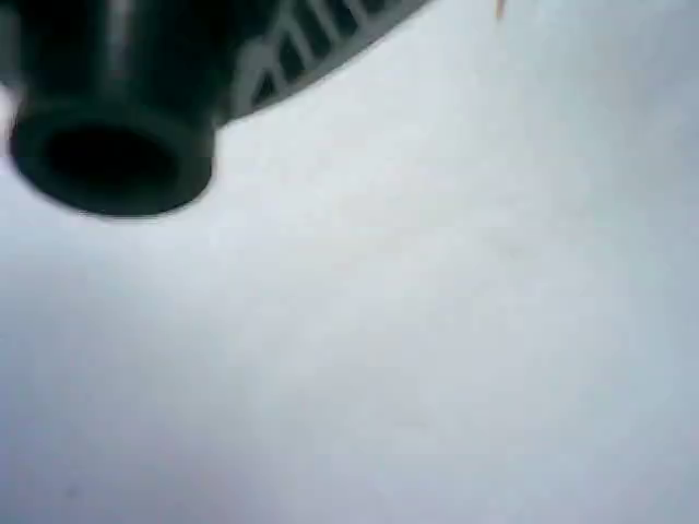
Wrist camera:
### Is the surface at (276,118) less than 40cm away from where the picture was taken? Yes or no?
yes

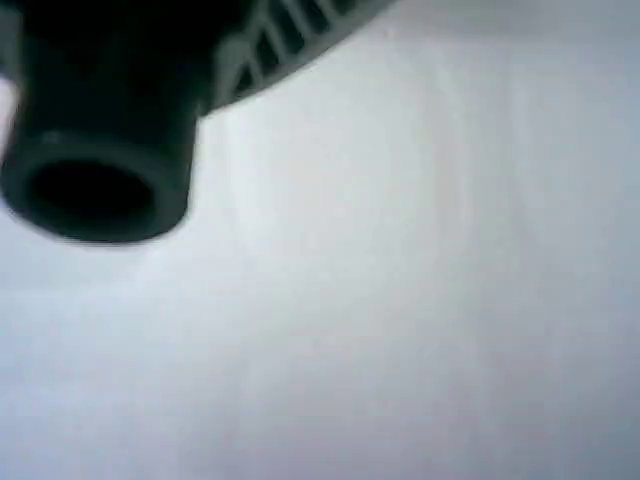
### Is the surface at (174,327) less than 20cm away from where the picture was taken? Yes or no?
no

